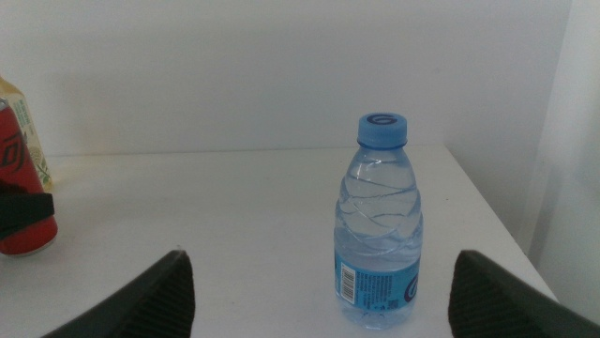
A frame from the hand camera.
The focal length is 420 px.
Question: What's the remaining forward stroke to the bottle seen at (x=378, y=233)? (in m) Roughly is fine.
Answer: 0.15 m along the approach axis.

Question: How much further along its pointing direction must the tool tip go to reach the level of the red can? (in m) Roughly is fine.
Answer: 0.27 m from the fingertips.

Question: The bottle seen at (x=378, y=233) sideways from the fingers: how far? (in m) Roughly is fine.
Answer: Something like 0.04 m to the right.

